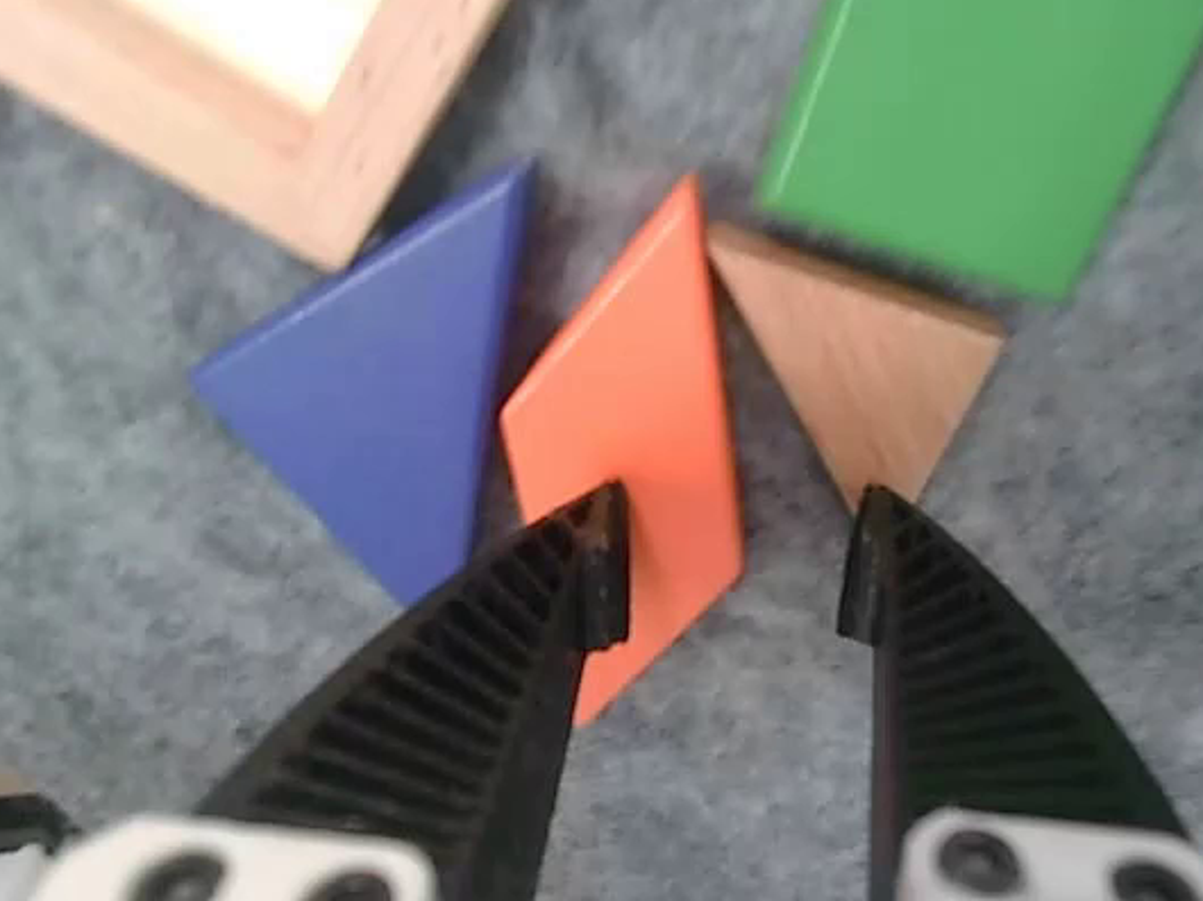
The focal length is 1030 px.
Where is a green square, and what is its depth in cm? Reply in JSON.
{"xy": [999, 60], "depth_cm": 10.2}
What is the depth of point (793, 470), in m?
0.131
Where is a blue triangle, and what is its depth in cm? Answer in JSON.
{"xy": [359, 391], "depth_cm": 11.7}
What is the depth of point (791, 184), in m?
0.108
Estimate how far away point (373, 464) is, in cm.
12.2
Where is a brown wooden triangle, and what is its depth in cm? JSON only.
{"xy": [879, 361], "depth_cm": 11.9}
